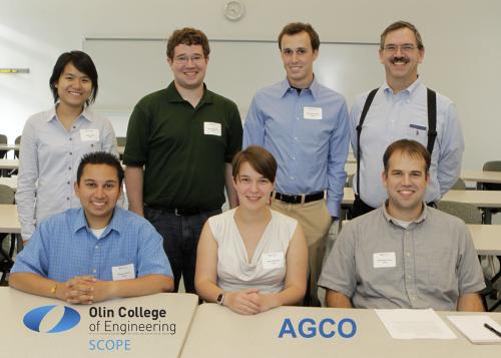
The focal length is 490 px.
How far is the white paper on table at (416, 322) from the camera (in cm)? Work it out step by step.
Edge pixels: (374, 310), (456, 337)
Physical size ≈ 30.1 cm
Size in the image = √((456 - 374)² + (337 - 310)²) = 86 px
Distance from the camera = focal length × physical size / size in the image = 490 × 30.1 / 86 = 171.5 cm
